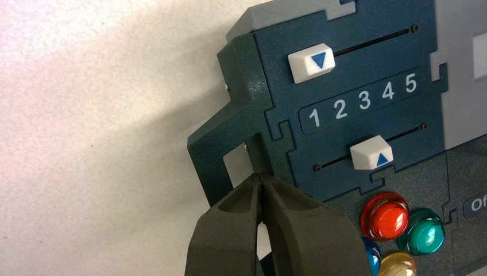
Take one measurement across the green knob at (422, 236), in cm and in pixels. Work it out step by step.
Physical size ≈ 3.1 cm
Opposite edges: (413, 254), (435, 212)
Size in pixels = √((435 - 413)² + (254 - 212)²) = 47 px
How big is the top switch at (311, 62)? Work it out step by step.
Physical size ≈ 1.9 cm
Opposite edges: (291, 69), (333, 55)
Size in pixels = √((333 - 291)² + (69 - 55)²) = 44 px
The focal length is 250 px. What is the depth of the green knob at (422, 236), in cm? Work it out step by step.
Depth = focal length · physical size / size in pixels = 250 · 3.1 / 47 = 16.5 cm
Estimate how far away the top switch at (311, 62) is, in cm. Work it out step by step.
Depth = focal length · physical size / size in pixels = 250 · 1.9 / 44 = 10.8 cm
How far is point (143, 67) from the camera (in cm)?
19.0
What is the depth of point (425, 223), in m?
0.16
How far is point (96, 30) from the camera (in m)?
0.18
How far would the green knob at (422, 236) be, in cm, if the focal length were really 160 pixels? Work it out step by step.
Depth = focal length · physical size / size in pixels = 160 · 3.1 / 47 = 10.6 cm
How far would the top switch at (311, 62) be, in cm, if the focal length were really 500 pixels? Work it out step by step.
Depth = focal length · physical size / size in pixels = 500 · 1.9 / 44 = 21.6 cm
